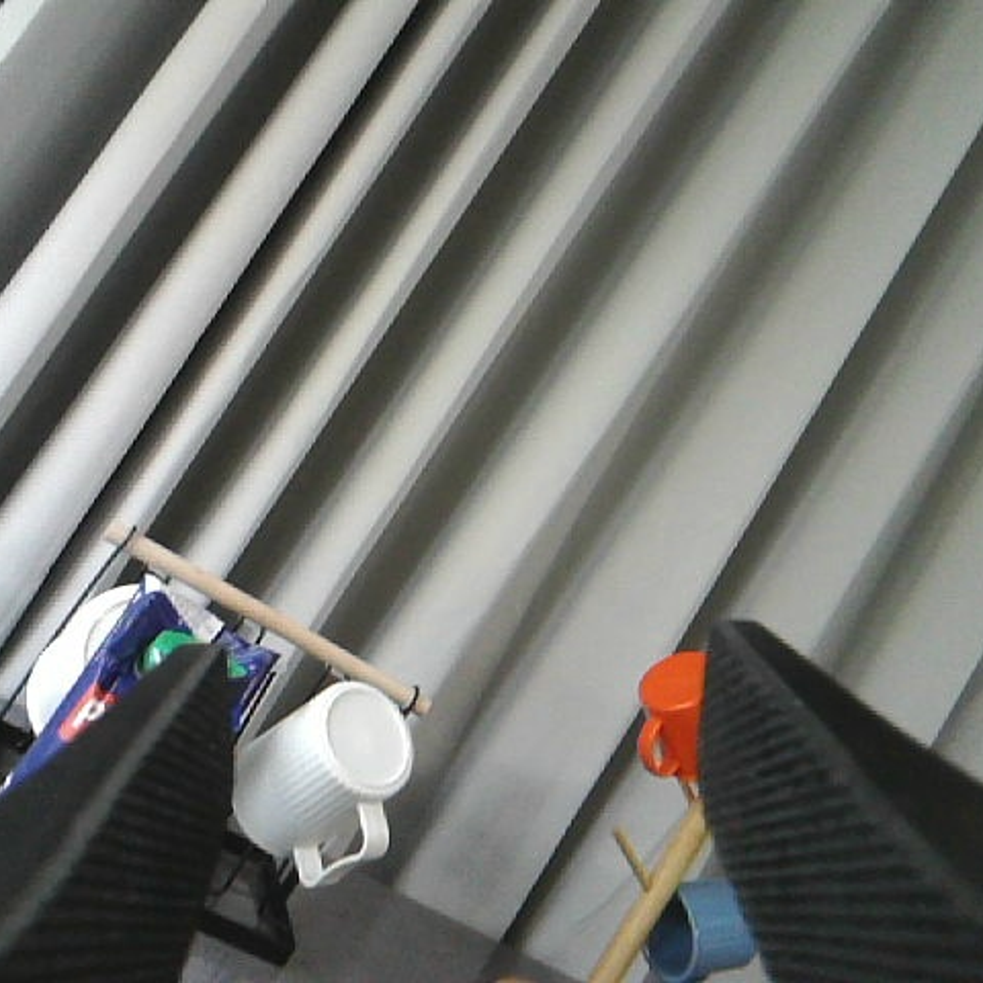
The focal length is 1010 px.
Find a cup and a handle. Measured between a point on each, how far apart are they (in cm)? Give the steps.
Cup: pixel (316, 777), depth ≈ 59.2 cm
Handle: pixel (312, 871), depth ≈ 61.9 cm
Offset across the image ≈ 6.6 cm
Depth offset = 61.9 - 59.2 = 2.7 cm
Distance = sqrt(offset across the image^2 + depth offset^2) = sqrt(6.6^2 + 2.7^2) = 7.1 cm
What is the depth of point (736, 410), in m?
0.90
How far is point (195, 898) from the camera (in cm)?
10.2
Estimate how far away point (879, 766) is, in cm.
8.2
